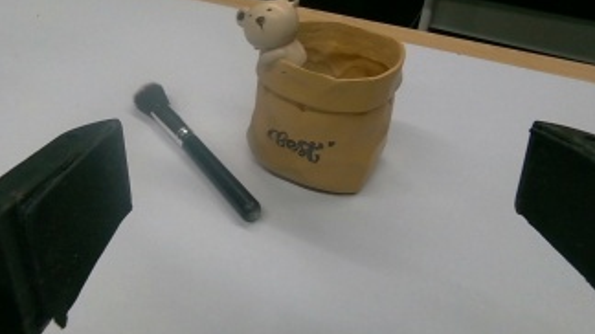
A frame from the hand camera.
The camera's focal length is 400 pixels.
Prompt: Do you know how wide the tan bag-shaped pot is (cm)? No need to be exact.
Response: Approximately 7cm.

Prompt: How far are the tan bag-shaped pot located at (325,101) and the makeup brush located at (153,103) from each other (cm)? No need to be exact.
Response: Approximately 14cm.

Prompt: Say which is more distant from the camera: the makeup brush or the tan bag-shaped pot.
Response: The makeup brush.

